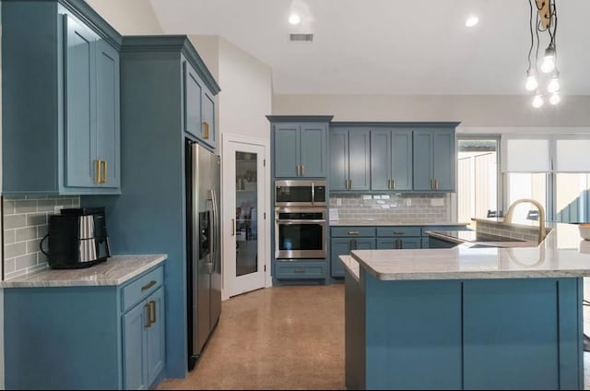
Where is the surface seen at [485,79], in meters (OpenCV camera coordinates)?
(2.81, -1.71, 4.90)

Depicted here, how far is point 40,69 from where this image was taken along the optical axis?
5.74 ft

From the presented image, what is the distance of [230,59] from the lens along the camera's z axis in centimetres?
406

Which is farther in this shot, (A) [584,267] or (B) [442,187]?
(B) [442,187]

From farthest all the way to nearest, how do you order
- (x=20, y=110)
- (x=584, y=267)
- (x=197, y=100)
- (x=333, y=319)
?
(x=333, y=319) > (x=197, y=100) > (x=20, y=110) > (x=584, y=267)

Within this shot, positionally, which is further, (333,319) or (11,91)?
(333,319)

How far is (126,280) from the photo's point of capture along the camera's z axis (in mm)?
1810

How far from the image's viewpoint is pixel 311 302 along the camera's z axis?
3.82 m

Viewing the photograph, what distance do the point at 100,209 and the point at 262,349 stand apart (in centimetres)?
163

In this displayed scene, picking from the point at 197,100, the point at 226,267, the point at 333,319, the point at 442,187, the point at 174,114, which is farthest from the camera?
the point at 442,187

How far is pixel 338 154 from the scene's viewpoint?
4.82 m

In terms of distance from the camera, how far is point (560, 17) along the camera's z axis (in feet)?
12.9

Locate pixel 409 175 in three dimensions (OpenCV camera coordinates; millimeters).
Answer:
(1685, -291, 4863)

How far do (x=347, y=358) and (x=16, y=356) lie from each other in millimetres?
1815

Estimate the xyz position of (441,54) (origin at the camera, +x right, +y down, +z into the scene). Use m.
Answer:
(1.96, -1.88, 4.44)

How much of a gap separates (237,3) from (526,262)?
3.61 m

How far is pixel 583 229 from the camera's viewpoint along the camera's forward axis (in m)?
2.45

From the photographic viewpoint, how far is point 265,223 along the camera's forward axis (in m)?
4.36

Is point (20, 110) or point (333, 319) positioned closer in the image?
point (20, 110)

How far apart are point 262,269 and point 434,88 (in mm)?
3741

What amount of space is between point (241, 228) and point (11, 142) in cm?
260

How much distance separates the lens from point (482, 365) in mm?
1583

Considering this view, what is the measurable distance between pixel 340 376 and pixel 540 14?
333cm
